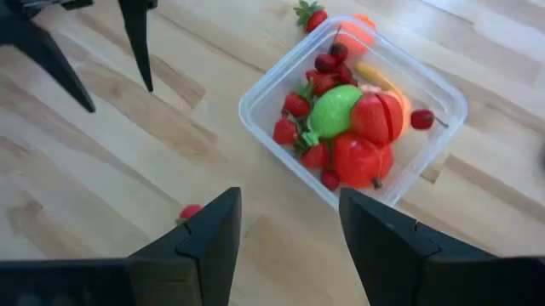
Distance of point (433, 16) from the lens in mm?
374 mm
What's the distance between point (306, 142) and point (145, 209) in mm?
192 mm
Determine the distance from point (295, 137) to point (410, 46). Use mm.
209 mm
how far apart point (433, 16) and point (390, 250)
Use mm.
413 mm
